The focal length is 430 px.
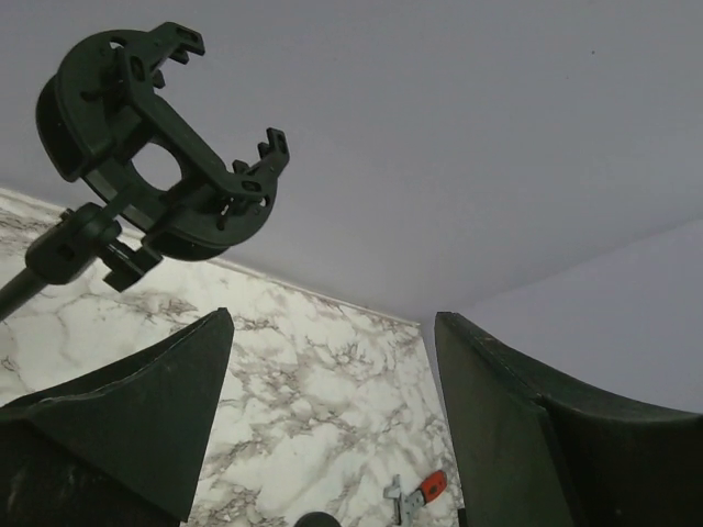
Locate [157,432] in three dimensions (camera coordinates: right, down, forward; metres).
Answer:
(-0.042, 0.035, 0.092)

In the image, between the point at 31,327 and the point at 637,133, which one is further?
the point at 637,133

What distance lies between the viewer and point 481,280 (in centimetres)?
91.4

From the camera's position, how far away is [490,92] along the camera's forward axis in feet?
1.378

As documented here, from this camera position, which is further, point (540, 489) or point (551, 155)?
point (551, 155)

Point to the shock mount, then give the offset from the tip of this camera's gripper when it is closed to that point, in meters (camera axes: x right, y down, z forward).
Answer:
[203, 210], offset (-0.060, -0.045, 0.041)

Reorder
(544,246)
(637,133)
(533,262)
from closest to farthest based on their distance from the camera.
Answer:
(637,133) < (544,246) < (533,262)

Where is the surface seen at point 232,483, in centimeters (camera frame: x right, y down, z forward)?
(-13.4, 23.6, 46.9)

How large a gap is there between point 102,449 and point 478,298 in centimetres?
100.2

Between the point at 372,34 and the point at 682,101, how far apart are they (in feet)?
1.301

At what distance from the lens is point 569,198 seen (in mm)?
656

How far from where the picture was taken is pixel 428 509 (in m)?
0.779

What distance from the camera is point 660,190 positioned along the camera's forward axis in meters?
0.698

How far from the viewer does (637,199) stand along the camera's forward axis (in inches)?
27.96

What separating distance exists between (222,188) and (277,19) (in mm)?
197

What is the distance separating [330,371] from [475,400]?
613mm

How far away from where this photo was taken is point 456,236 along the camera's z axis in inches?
27.35

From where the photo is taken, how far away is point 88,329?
0.406 meters
